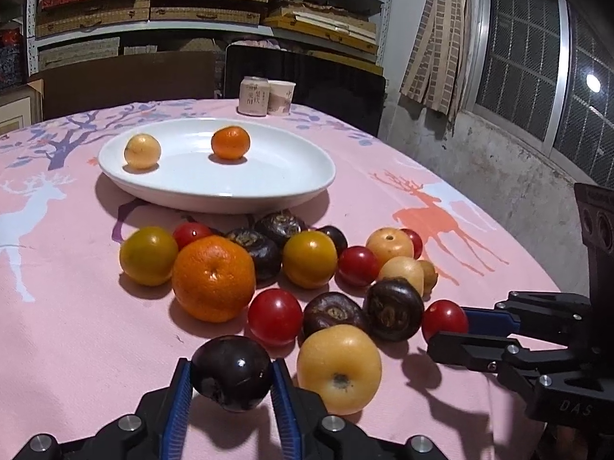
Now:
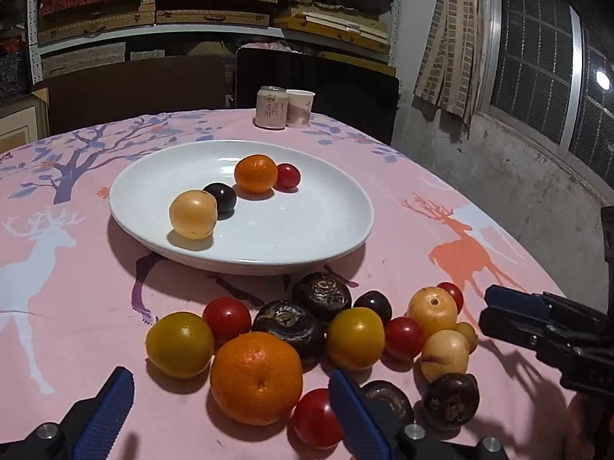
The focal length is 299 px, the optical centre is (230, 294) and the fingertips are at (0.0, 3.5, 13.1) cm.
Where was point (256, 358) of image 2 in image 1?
[210, 249]
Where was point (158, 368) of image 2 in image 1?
[128, 276]
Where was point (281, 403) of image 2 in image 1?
[232, 291]
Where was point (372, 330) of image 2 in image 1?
[324, 248]
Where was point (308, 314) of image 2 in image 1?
[266, 238]
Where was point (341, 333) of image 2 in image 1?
[293, 246]
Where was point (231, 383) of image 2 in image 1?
[187, 269]
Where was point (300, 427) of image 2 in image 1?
[254, 325]
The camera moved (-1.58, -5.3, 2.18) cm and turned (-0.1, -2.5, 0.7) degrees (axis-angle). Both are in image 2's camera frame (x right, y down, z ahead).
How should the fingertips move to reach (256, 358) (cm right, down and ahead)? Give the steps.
Same point in image 1: (210, 249)
Lens distortion: small
Without the rotation = (210, 249) rotated by (0.1, 2.5, -0.7) degrees = (223, 249)
Disparity in y = 249 − 358 = -109 px
Pixels from centre = 249 − 294 = -45 px
Depth = (focal length × move down − pixels from centre × move ahead) ÷ disparity = (299 × (-5.3) − (-45) × 2.18) ÷ (-109) = (-1584.7 − (-98.1)) ÷ (-109) = -1486.6 ÷ (-109) = 13.6 cm
Right of the camera = (x − centre x) × depth ÷ focal length = (256 − 230) × 13.6 ÷ 299 = 1.2 cm
Down from the camera = (y − centre y) × depth ÷ focal length = (358 − 294) × 13.6 ÷ 299 = 2.9 cm
Offset = (right, down, depth) − fingertips = (1.2, 2.9, 13.6) − (0.0, 3.5, 13.1) = (1.2, -0.6, 0.5) cm
Would the fingertips close on that exact spot? maybe
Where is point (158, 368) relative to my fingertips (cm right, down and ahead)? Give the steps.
Same point in image 1: (128, 276)
Lens distortion: small
Without the rotation = (128, 276) rotated by (0.1, 2.5, -0.7) degrees = (142, 277)
Disparity in y = 277 − 368 = -91 px
Pixels from centre = 277 − 294 = -17 px
Depth = (focal length × move down − pixels from centre × move ahead) ÷ disparity = (299 × (-5.3) − (-17) × 2.18) ÷ (-91) = (-1584.7 − (-37.06)) ÷ (-91) = -1547.64 ÷ (-91) = 17.0 cm
Right of the camera ≈ -4.2 cm
Down from the camera ≈ 4.4 cm
Offset = (right, down, depth) − fingertips = (-4.2, 4.4, 17.0) − (0.0, 3.5, 13.1) = (-4.2, 0.9, 3.9) cm
Would the fingertips close on that exact spot? no
